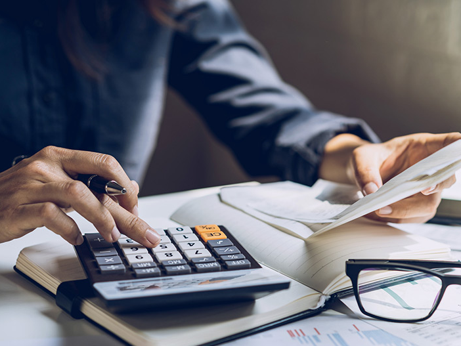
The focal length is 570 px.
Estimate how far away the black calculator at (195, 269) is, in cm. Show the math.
Endpoints: (96, 292), (287, 278)
True size ≈ 15.7 cm
Size in pixels = √((287 − 96)² + (292 − 278)²) = 192 px
Distance = focal length × true size / size in pixels = 570 × 15.7 / 192 = 46.6 cm
